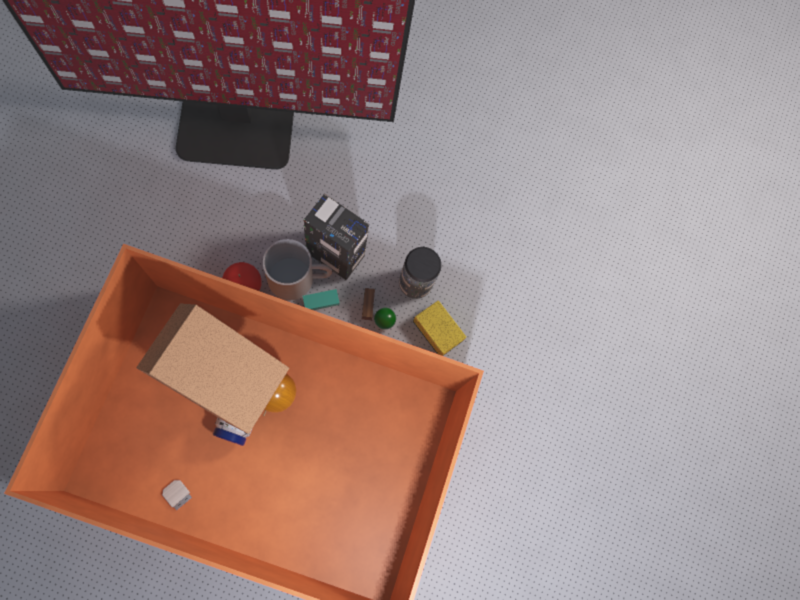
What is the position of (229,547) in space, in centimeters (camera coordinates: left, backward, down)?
(29.2, -123.6, 42.4)

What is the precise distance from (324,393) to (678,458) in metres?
0.672

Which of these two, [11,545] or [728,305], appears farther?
[728,305]

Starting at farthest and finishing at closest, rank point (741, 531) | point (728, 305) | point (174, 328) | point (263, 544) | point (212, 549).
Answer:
1. point (728, 305)
2. point (741, 531)
3. point (263, 544)
4. point (212, 549)
5. point (174, 328)

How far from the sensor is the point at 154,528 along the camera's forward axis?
45.81 inches

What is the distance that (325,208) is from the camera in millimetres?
1225

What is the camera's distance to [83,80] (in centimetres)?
129.5

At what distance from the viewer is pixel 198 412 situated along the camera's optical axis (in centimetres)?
128.8

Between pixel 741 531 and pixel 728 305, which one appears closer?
pixel 741 531

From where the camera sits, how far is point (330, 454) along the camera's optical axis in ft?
4.237

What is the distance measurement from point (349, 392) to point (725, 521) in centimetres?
73.2

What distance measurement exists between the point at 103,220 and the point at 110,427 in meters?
0.390

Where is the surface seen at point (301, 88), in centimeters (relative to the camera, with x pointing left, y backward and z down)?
(17.4, -127.9, -37.5)

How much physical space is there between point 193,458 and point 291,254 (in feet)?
1.332

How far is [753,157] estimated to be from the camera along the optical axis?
1533mm

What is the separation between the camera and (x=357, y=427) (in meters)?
1.308

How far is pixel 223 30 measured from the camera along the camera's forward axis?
1.129m
